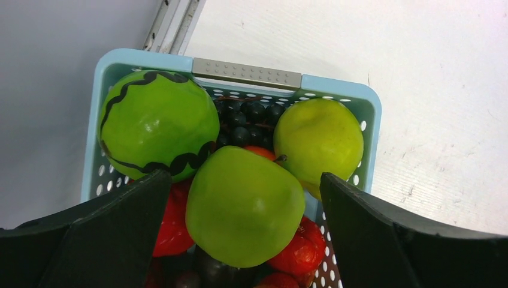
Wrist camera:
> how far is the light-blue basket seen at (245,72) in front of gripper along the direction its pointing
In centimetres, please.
7.7 centimetres.
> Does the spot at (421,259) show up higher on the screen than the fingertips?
No.
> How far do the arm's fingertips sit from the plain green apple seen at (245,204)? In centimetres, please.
1.6 centimetres.
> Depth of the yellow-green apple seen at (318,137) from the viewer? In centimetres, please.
18.1 centimetres.
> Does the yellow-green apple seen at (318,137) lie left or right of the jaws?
Right.
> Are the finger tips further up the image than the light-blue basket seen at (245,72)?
No.
